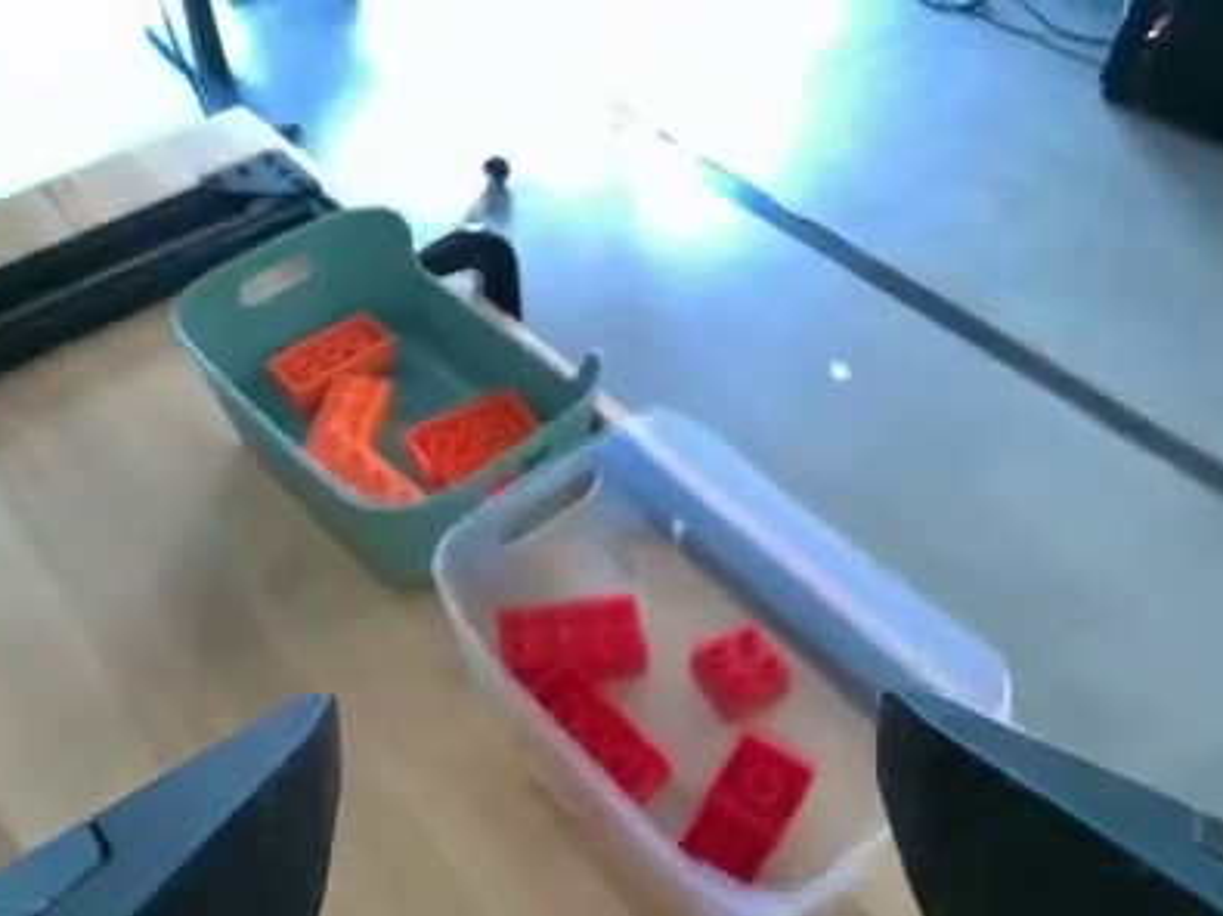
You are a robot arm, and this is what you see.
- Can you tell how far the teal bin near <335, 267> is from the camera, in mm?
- 561mm
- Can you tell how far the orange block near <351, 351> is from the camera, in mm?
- 565mm
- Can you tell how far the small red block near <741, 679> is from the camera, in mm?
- 433mm
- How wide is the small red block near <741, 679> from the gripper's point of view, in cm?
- 3.8cm
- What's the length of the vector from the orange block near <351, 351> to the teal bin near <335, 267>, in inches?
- 1.8in
